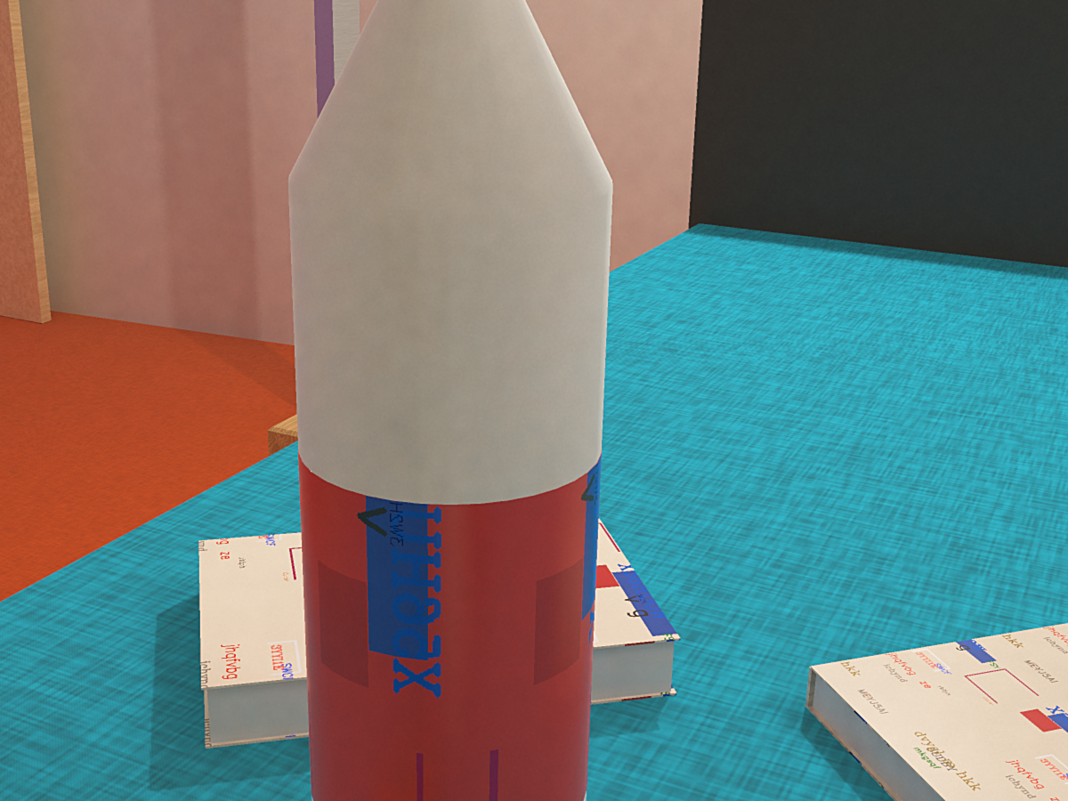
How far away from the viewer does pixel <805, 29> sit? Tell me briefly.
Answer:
The depth is 1.322 m.
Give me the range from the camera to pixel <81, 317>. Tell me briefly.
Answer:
Around 3.387 m.
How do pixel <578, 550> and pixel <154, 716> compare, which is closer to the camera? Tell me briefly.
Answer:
The closer one is pixel <578, 550>.
